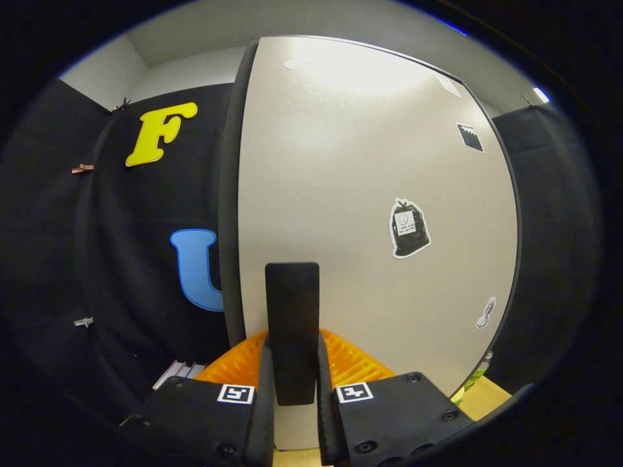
how far away is the spot at (159, 322) from the camera in this shot
Give it in inches. Answer in JSON.
Answer:
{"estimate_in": 21.0}
Is the spot at (182, 196) less than 20 inches from the camera? Answer in JSON.
Answer:
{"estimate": false}
the spot at (193, 150) or the spot at (190, 371) nearer to camera
Answer in JSON.
Answer:
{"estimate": "spot at (190, 371)"}
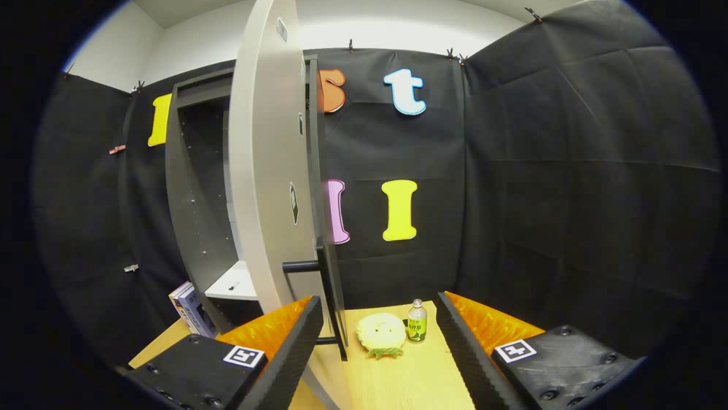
how far away is the small green-labelled bottle @ (417, 321) from the camera in this shot
Give it in inches. Answer in JSON.
Answer:
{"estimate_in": 25.5}
Is the shoe cabinet @ (188, 181) less than 40 inches from the camera? Answer in JSON.
Answer:
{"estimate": true}
the spot at (396, 282) or the pale yellow fluffy shoe @ (381, 333) nearer to camera
Answer in JSON.
Answer:
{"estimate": "pale yellow fluffy shoe @ (381, 333)"}
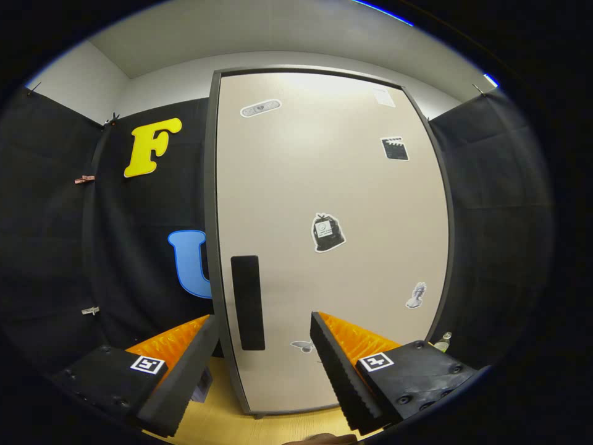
how far away is the black vertical handle @ (248, 303) from the camera in this shot
Give it in inches. Answer in JSON.
Answer:
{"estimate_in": 10.3}
Is the shoe cabinet @ (333, 185) less than 8 inches from the camera? Answer in JSON.
Answer:
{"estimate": false}
the spot at (168, 329) or the spot at (312, 355) nearer to camera
Answer in JSON.
Answer:
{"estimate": "spot at (312, 355)"}
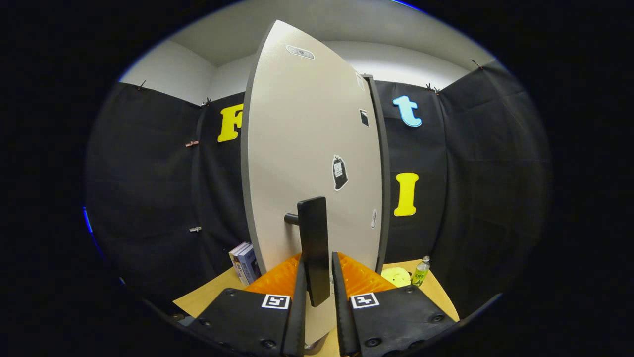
how far away is the spot at (435, 206) from the camera in this shot
Give it in inches. Answer in JSON.
Answer:
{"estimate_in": 35.9}
Is the spot at (381, 206) less than 30 inches from the camera? Answer in JSON.
Answer:
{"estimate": true}
the yellow disc @ (396, 276) or the spot at (389, 183) nearer to camera
Answer in JSON.
Answer:
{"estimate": "spot at (389, 183)"}
